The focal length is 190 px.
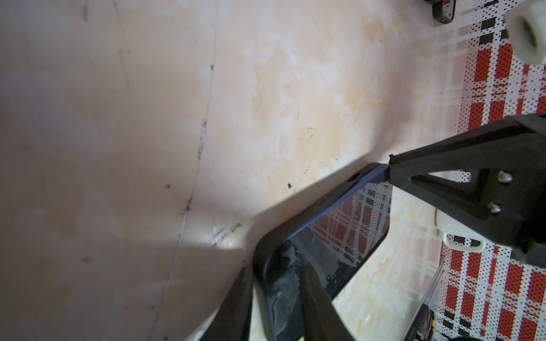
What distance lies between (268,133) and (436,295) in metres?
0.686

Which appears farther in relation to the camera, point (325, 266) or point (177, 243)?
point (325, 266)

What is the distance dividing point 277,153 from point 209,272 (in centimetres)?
6.2

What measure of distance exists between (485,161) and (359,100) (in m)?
0.086

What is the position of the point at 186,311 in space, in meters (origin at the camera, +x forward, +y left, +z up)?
(0.082, 0.038, -0.057)

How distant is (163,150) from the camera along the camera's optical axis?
69 millimetres

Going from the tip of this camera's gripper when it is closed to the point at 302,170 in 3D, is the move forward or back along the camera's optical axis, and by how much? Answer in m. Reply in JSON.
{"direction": "forward", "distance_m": 0.022}

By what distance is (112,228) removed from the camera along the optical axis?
0.204 ft

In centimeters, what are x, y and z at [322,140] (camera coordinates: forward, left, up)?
(12.6, -3.1, 1.7)

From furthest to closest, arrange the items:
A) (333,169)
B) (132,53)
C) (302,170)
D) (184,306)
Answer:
(333,169)
(302,170)
(184,306)
(132,53)

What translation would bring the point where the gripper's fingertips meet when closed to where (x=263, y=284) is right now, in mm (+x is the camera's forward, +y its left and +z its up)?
(0, 6, -3)

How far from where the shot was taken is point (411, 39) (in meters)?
0.207

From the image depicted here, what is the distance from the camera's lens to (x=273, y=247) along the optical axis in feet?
0.315

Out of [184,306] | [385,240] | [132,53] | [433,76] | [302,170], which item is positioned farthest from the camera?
[433,76]

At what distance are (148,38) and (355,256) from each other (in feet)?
0.580

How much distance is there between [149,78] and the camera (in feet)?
0.208

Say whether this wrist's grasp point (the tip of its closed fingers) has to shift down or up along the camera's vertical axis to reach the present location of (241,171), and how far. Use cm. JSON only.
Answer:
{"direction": "up", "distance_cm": 4.9}

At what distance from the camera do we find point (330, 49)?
0.395 ft

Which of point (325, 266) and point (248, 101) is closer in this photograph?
point (248, 101)

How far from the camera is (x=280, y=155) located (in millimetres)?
104

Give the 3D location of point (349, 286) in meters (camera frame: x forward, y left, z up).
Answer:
(0.178, -0.068, -0.103)

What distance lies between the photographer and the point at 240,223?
0.094 m

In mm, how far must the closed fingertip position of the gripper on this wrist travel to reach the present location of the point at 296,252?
19

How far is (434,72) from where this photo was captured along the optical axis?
280 mm

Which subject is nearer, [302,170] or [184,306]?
[184,306]

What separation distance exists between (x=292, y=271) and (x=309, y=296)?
33 mm

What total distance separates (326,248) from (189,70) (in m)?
0.119
